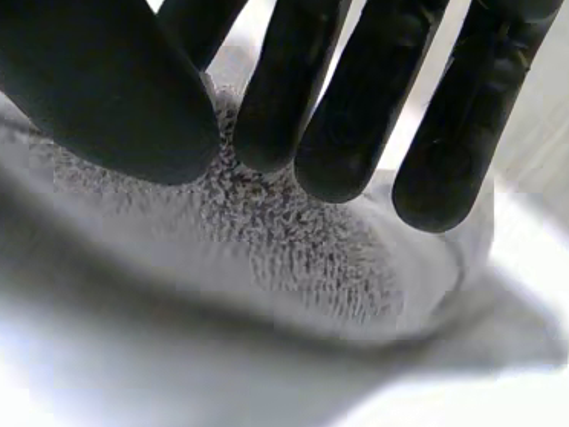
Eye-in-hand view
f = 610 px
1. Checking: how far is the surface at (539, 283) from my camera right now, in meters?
Around 0.535 meters.
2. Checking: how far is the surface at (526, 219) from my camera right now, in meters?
Around 0.666 meters.
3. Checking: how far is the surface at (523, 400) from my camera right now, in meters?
Around 0.375 meters.
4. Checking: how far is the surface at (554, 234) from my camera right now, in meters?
Around 0.665 meters.
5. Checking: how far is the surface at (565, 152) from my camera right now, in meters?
Around 0.656 meters.
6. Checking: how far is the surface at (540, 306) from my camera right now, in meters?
Around 0.493 meters.
